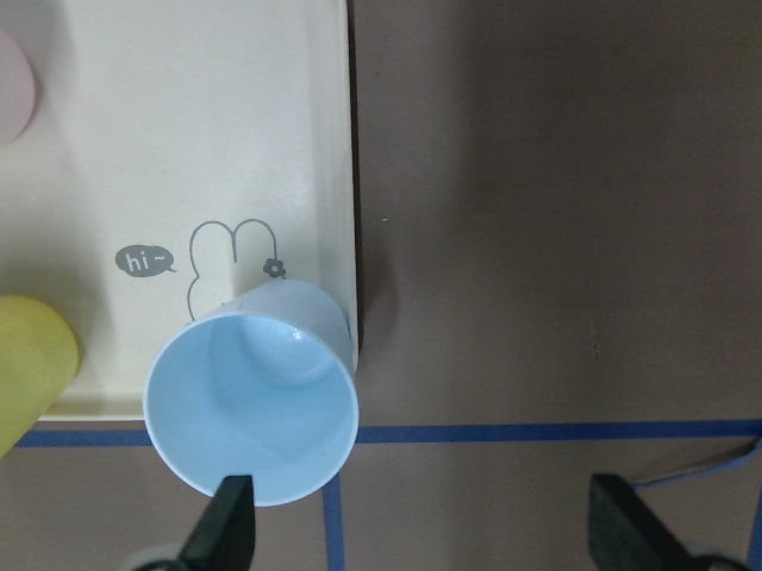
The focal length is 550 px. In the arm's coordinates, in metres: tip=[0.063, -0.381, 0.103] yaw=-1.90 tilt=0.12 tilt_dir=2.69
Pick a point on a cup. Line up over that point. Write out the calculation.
Cup: at (250, 395)
Going straight down, the gripper lands at: (413, 345)
Offset right in the image ≈ -0.076 m
Offset up in the image ≈ -0.012 m
Image right, in the arm's axes = (cos(yaw), sin(yaw)) = (cos(-1.90), sin(-1.90)) = (-0.323, -0.946)
Image up, in the arm's axes = (-sin(yaw), cos(yaw)) = (0.946, -0.323)
Move = offset right × image right + offset up × image up = -0.076 × (-0.323, -0.946) + (-0.012) × (0.946, -0.323) = (0.013, 0.076) m
Target = tip + move = (0.063, -0.381) + (0.013, 0.076) = (0.076, -0.305) m
Distance to move = √(0.013² + 0.076²) = 0.077 m
Lined up before moving (within 0.02 m)? 0.077 ≥ 0.02, so no
